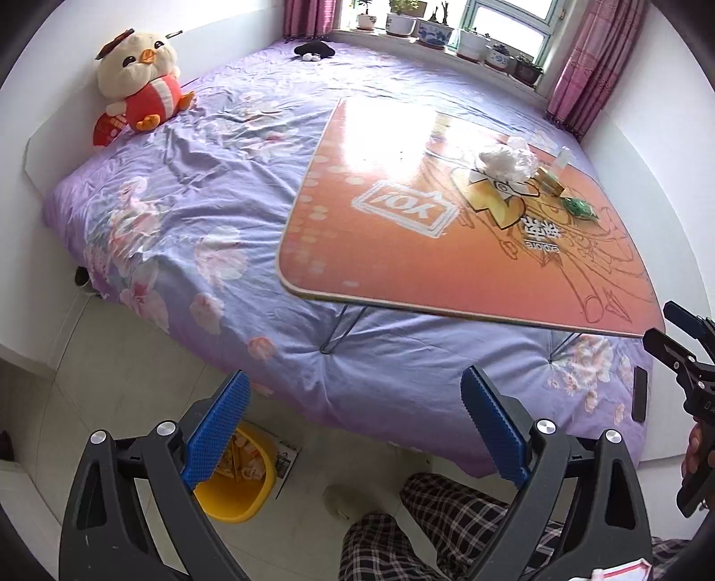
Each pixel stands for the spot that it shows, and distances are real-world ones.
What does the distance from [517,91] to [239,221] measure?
1.83m

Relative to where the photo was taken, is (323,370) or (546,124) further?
(546,124)

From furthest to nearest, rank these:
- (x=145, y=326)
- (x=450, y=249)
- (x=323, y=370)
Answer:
(x=145, y=326)
(x=323, y=370)
(x=450, y=249)

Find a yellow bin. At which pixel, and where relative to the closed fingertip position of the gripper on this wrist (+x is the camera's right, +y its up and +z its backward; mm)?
(244,478), offset (-292, -445, -422)

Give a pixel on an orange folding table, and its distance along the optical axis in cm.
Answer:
[402, 268], 20.1 cm

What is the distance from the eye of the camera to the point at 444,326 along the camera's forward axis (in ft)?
1.49

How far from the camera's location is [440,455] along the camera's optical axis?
43.1 cm

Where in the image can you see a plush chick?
(139, 81)

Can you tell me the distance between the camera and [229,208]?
0.52 m

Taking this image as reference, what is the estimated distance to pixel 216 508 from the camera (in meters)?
0.38

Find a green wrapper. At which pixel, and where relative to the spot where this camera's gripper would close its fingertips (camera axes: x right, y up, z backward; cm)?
[581,208], offset (32.5, 15.9, -15.2)

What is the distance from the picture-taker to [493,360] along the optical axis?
1.410 feet

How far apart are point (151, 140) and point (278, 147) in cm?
46.6

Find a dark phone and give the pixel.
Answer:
(640, 393)

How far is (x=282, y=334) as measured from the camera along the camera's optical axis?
0.42 metres

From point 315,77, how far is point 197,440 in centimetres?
138.4

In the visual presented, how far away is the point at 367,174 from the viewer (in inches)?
9.96

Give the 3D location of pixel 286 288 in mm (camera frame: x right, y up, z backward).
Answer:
(-48, 4, -184)

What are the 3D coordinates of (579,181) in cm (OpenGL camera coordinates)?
(42.9, 21.8, -36.3)

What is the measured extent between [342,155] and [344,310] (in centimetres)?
25.6

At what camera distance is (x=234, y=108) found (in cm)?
74.4

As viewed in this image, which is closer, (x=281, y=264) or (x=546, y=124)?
(x=281, y=264)

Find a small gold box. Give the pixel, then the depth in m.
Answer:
(550, 181), 0.297 m
